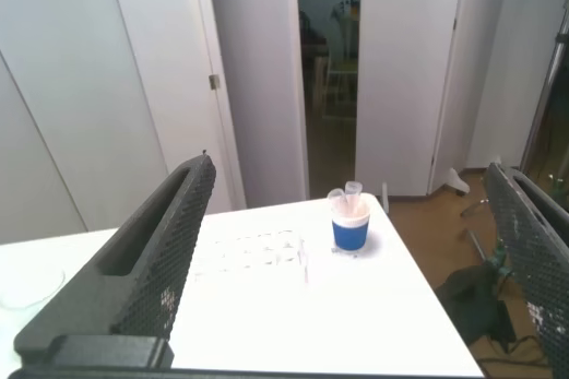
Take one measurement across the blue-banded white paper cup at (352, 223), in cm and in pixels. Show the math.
Physical span ≈ 6.2 cm
Edge pixels: (332, 223), (367, 223)
Span in pixels = 367 - 332 = 35 px
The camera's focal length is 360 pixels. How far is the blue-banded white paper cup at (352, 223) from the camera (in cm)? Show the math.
Distance from the camera = focal length * physical span / span in pixels = 360 * 6.2 / 35 = 63.8 cm
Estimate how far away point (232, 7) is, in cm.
116.8
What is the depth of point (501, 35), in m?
1.74
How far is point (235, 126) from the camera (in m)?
1.46
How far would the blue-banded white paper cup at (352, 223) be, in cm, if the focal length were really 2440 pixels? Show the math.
Distance from the camera = focal length * physical span / span in pixels = 2440 * 6.2 / 35 = 432.2 cm
